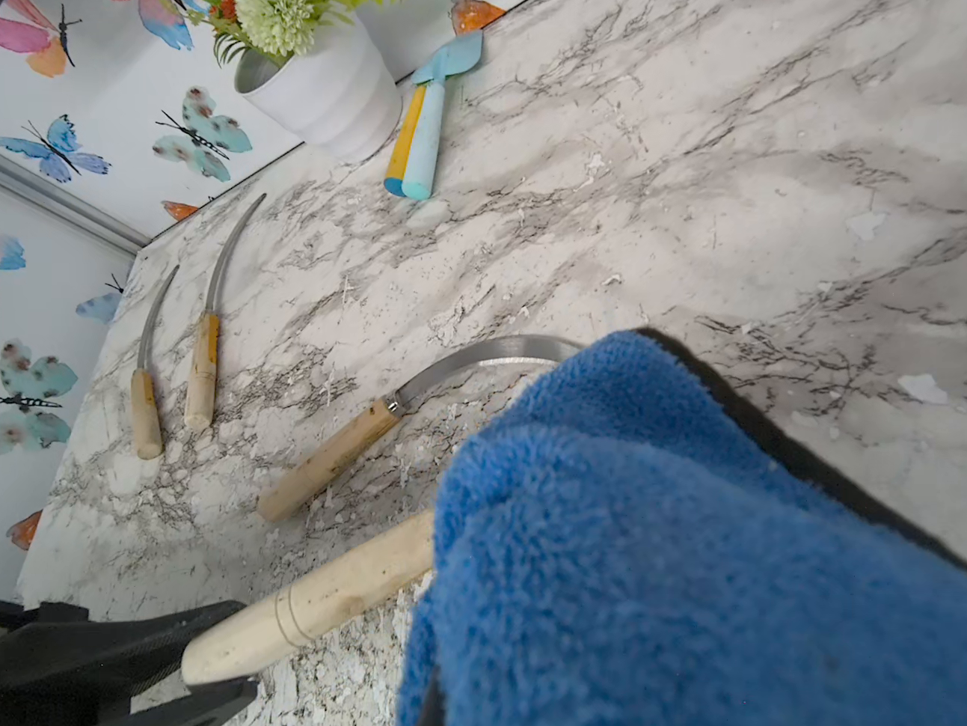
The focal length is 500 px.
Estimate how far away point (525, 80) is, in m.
0.423
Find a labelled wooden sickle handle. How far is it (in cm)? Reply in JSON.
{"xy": [305, 481], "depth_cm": 35.6}
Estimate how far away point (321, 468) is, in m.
0.353
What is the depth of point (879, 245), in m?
0.235
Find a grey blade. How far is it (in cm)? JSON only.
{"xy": [524, 347], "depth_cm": 32.2}
